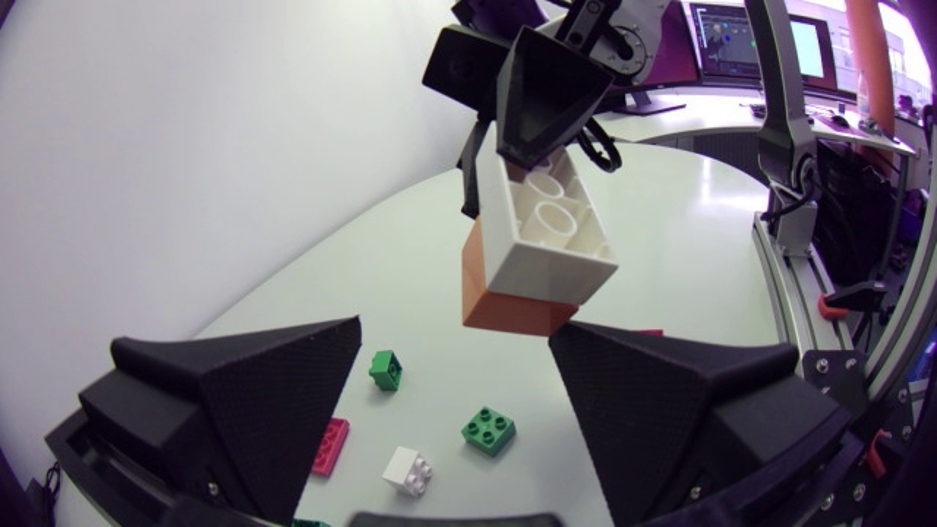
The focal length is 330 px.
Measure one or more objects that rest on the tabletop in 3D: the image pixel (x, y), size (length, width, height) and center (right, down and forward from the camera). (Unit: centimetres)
- green toy brick: [489, 431], [3.3, 3.0, 2.3], [1.9, 14.1, 24.9] cm
- green toy brick: [385, 371], [3.1, 2.3, 3.1], [-8.2, 11.5, 32.9] cm

